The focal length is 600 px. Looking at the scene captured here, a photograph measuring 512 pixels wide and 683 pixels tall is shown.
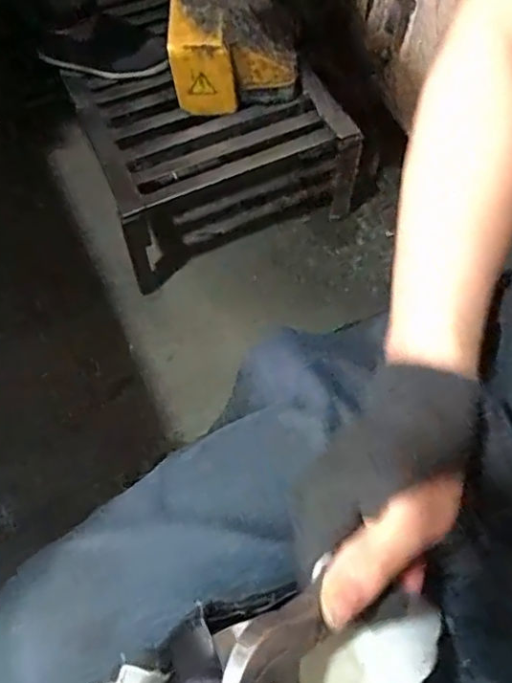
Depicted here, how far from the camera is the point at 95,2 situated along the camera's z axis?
1111 mm

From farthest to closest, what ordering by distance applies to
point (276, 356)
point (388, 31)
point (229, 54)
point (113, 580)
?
point (388, 31)
point (229, 54)
point (276, 356)
point (113, 580)

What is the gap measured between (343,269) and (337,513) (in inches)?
39.24

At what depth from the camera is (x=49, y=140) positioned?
118.9 cm

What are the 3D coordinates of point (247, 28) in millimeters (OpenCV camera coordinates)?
(-18, -559, 1036)

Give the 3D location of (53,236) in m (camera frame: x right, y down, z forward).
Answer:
(-0.415, -0.216, 1.194)

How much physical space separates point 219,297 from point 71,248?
12.55 inches

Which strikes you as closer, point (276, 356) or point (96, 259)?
point (276, 356)

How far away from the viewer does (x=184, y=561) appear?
0.340 m

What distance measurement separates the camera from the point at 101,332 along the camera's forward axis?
3.770ft

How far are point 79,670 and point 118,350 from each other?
0.857 m

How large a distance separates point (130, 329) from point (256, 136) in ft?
1.442

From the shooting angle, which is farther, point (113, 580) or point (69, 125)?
point (69, 125)

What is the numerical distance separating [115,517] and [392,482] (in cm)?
17.7

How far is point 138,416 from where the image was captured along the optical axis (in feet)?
3.555

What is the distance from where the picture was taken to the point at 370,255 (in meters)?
1.238

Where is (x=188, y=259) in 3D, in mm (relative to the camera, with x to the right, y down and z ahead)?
(-147, -176, 1251)

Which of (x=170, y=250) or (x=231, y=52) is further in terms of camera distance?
(x=170, y=250)

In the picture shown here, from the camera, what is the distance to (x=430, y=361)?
324 millimetres

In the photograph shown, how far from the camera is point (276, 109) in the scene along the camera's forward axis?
3.612ft

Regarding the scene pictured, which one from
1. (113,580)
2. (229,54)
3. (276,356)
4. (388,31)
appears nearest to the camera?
(113,580)

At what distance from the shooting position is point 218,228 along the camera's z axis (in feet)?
4.264

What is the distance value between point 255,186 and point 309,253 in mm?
219
